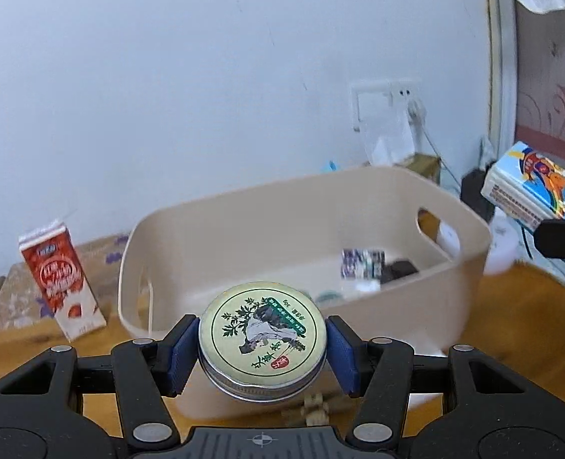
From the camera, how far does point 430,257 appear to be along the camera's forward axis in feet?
1.230

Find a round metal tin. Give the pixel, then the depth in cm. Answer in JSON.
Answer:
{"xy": [262, 338], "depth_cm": 13.2}

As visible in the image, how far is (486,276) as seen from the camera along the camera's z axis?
0.401 m

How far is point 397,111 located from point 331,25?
7.45 inches

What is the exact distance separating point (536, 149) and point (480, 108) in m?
0.165

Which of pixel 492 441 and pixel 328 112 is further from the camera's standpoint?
pixel 328 112

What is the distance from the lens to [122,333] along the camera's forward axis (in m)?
0.383

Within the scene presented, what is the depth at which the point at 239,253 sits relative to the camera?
420 mm

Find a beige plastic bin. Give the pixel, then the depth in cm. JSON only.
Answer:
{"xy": [435, 302], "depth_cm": 25.5}

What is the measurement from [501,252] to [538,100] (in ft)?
1.680

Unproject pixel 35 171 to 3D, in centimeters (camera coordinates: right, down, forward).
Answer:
(-39.9, -9.7, 50.6)

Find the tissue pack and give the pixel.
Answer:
(537,195)

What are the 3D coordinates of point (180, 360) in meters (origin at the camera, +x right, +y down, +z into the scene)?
(-0.033, 0.042, 0.112)

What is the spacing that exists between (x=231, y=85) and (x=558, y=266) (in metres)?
0.636

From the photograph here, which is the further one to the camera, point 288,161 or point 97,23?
point 288,161

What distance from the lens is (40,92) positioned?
459 millimetres

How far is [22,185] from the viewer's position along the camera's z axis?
0.505 metres

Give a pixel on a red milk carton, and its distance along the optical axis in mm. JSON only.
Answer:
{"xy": [59, 280], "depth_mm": 346}

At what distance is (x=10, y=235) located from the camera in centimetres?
52.8

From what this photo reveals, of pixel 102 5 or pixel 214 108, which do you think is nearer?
pixel 102 5

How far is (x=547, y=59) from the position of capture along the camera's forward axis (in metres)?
0.587
